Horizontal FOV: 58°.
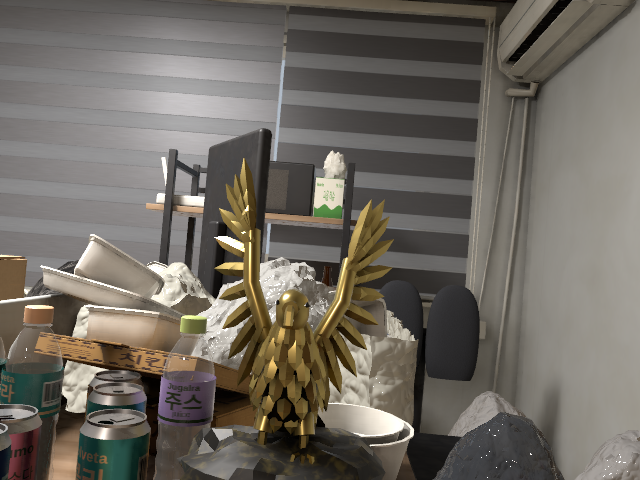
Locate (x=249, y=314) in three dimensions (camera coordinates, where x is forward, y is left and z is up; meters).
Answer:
(0.623, 0.076, -0.080)

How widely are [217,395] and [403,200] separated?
72.10 inches

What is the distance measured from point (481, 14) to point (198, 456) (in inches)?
97.45

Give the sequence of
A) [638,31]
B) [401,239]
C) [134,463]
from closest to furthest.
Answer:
[134,463], [638,31], [401,239]

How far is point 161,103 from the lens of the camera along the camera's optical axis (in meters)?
2.623

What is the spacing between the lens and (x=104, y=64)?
264.1 cm

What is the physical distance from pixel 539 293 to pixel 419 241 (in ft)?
1.777

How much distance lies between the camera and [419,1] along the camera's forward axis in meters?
2.672

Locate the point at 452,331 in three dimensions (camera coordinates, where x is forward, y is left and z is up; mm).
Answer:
(1897, -433, -299)

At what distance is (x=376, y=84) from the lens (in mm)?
2597

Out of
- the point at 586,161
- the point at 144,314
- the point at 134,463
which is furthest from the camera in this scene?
the point at 586,161

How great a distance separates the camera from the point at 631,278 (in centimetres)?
166.1

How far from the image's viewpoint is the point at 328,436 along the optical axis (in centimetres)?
62.8

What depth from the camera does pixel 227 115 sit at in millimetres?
2615

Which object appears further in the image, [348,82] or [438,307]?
[348,82]

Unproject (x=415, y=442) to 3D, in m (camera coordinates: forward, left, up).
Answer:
(1.756, -0.289, -0.613)

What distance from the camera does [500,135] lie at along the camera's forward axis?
2640 mm

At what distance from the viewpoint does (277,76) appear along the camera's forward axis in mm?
2611

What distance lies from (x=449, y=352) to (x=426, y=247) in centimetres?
75.1

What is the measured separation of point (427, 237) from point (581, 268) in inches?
28.10

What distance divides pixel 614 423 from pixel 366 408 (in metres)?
1.183

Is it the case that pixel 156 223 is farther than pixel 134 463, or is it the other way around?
pixel 156 223

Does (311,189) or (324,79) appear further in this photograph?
(324,79)
